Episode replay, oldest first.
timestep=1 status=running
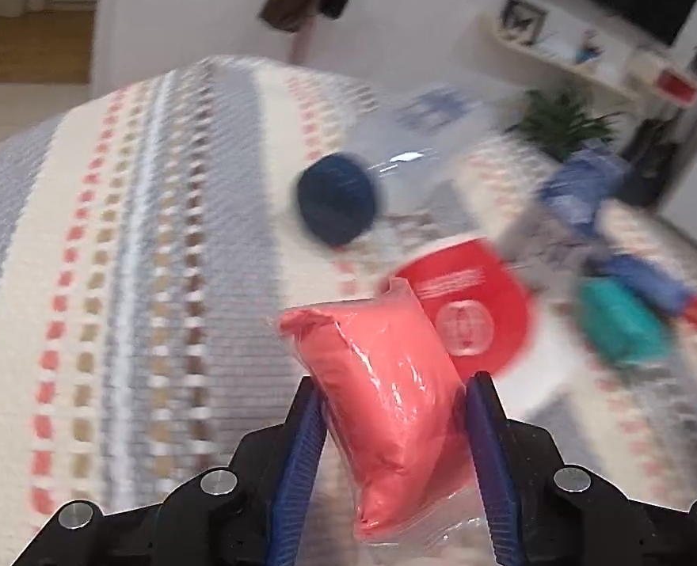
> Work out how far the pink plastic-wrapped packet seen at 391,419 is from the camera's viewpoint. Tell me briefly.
It's about 10.1 centimeters away.
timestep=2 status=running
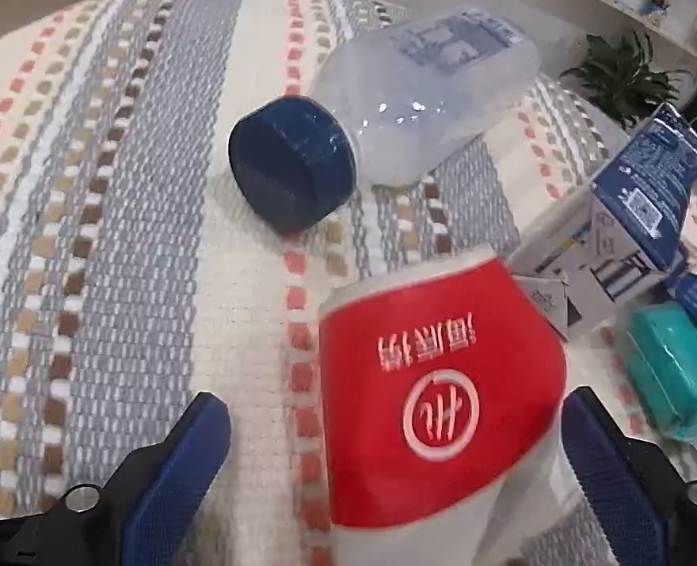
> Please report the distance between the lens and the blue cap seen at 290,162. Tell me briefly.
Maybe 13.2 centimeters.
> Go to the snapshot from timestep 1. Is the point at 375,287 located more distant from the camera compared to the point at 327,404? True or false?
True.
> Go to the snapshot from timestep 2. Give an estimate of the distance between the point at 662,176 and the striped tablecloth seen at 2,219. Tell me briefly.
Estimated: 22.3 centimeters.
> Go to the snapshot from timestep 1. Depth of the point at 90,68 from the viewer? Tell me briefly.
Its depth is about 182.2 centimeters.
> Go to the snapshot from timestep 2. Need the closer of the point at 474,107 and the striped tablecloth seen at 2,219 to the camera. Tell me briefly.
The striped tablecloth seen at 2,219 is nearer the lens.
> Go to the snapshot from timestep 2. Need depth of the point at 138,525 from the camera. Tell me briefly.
6.9 centimeters, roughly.
